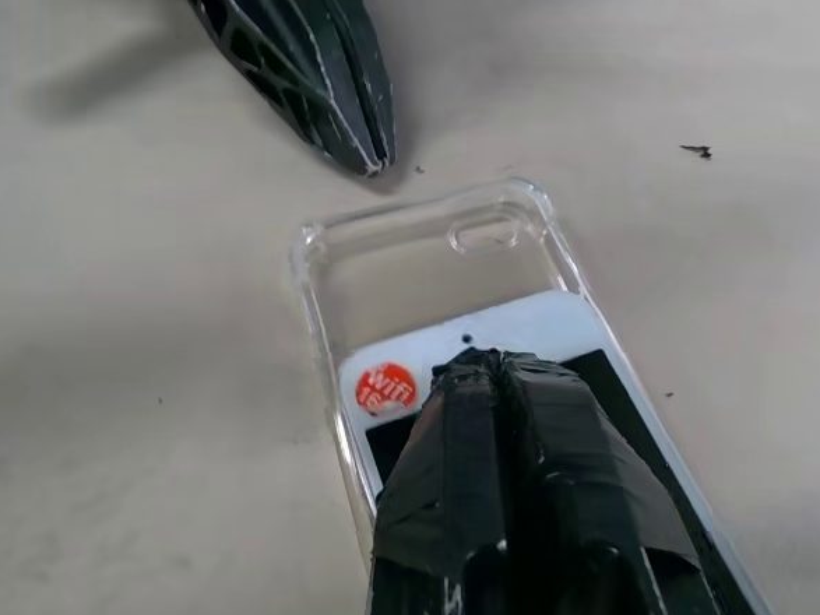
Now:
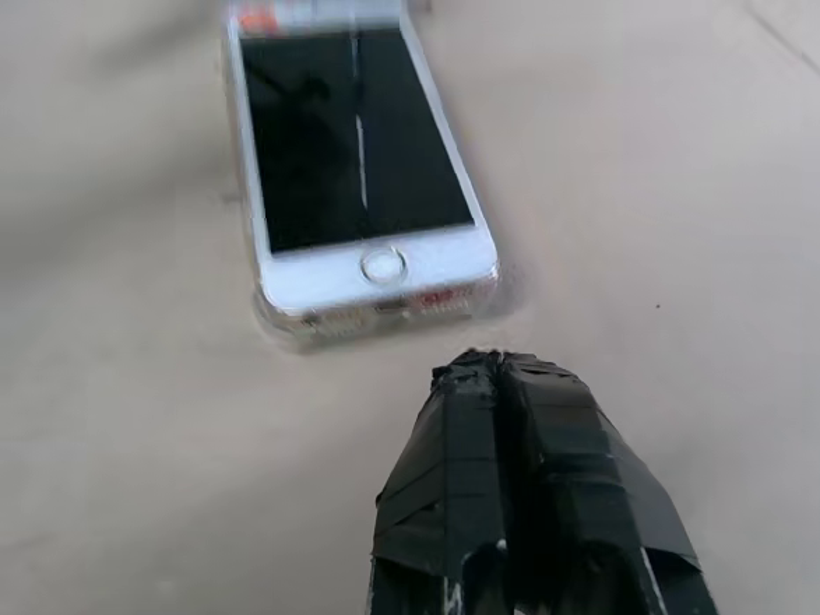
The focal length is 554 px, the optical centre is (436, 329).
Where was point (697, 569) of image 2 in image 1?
on the gripper
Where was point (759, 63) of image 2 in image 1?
out of view
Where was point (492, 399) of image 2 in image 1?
on the gripper
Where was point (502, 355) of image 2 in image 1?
on the gripper
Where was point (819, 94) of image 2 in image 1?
out of view
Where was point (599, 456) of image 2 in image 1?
on the gripper
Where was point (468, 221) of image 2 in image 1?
moved
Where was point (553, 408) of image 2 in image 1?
on the gripper
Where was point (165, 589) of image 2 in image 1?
out of view
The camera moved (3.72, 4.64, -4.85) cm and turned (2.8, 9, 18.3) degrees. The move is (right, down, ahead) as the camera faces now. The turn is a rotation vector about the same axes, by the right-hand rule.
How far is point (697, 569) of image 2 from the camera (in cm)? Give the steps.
Same point in image 1: it moves with the camera, so can't triangulate
Depth ≈ 5.8 cm
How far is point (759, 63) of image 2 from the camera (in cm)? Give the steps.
Same point in image 1: out of view, so can't triangulate
Depth ≈ 21.3 cm
